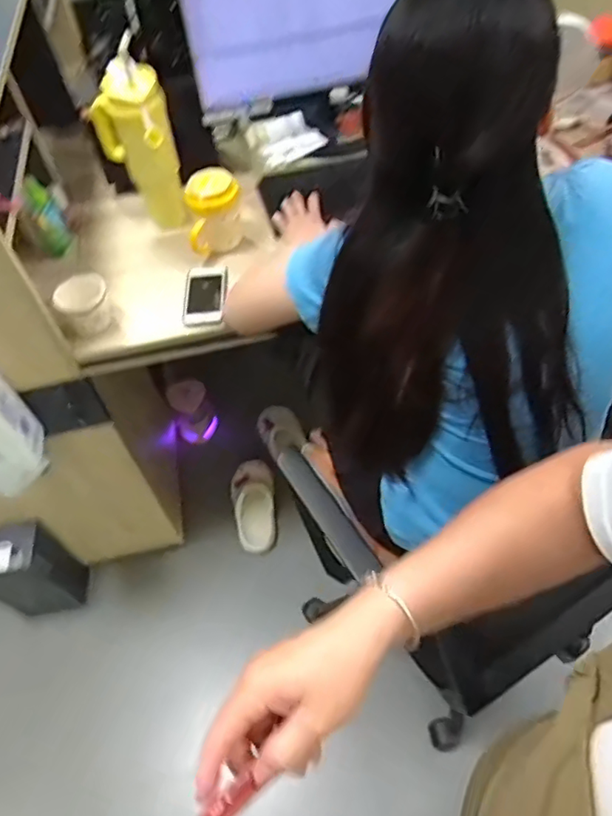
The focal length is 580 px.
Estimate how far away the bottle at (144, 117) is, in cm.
101.3
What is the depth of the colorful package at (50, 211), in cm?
107.0
